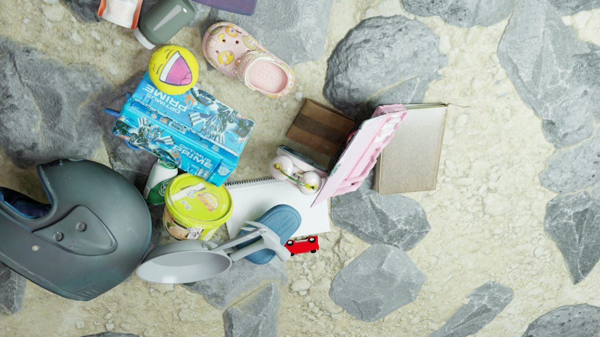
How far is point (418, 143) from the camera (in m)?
0.948
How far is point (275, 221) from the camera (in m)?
0.981
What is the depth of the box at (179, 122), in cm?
86.2
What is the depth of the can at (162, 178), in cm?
93.3
